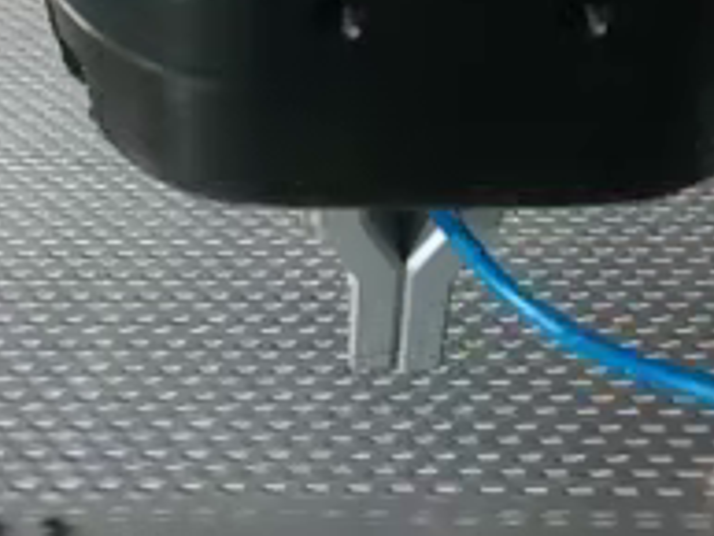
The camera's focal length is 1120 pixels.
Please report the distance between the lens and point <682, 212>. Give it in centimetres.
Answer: 68.8
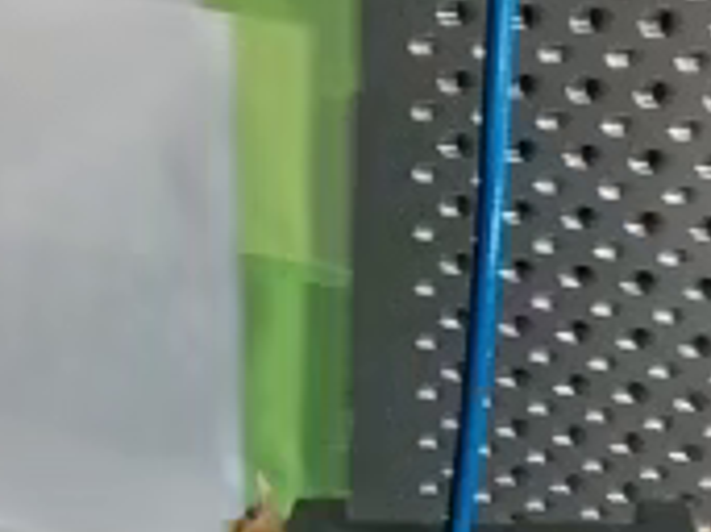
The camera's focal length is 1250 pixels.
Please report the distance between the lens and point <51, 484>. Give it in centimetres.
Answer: 53.1
